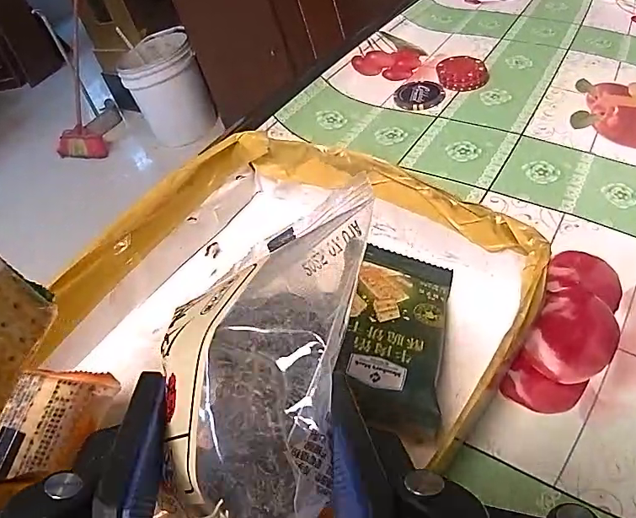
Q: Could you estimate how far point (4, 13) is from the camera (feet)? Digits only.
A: 9.1
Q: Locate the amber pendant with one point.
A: No amber pendant visible
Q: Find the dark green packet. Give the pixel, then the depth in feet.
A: (403, 338), 0.6 feet
